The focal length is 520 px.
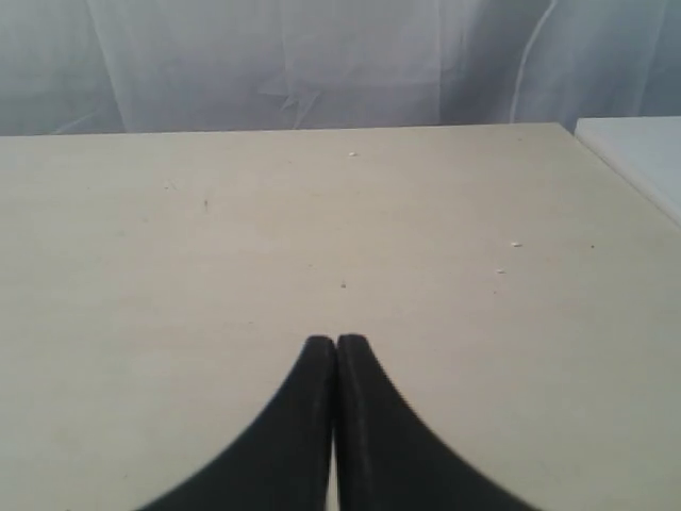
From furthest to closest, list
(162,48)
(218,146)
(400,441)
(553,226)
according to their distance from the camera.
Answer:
(162,48)
(218,146)
(553,226)
(400,441)

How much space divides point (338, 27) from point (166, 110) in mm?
290

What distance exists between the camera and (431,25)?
73.9 cm

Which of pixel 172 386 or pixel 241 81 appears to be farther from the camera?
pixel 241 81

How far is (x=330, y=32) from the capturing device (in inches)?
29.22

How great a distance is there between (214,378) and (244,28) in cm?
55.0

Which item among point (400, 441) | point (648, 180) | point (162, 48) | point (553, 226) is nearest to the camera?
point (400, 441)

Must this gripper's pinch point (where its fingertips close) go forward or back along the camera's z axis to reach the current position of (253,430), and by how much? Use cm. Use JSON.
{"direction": "back", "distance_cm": 4.2}

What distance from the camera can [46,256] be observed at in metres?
0.458

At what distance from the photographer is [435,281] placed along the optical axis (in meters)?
0.431

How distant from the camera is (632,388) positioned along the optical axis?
0.343 m

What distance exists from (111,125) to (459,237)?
0.596 metres

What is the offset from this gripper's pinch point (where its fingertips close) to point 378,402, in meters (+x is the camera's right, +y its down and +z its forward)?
(0.007, -0.004, -0.033)

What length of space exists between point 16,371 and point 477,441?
0.301 meters

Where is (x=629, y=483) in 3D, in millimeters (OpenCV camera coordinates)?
(159, 137, 289)

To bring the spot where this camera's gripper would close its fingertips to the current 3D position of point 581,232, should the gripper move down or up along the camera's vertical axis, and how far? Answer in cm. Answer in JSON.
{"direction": "up", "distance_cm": 3.3}

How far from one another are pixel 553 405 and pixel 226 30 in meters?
0.637

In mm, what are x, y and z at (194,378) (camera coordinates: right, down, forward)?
(-95, 95, 347)

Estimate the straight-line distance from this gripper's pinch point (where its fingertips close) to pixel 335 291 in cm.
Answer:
30.1

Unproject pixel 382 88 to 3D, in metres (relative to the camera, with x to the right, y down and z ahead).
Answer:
(0.065, -0.218, 0.789)

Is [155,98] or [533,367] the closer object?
[533,367]

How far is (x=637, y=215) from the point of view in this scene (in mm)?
517

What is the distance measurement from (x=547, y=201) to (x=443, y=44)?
0.326 meters

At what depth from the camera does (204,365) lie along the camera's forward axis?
0.356 metres

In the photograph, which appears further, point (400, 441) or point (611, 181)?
point (611, 181)

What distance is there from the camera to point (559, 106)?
32.12 inches

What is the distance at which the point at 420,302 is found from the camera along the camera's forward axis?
16.10 inches
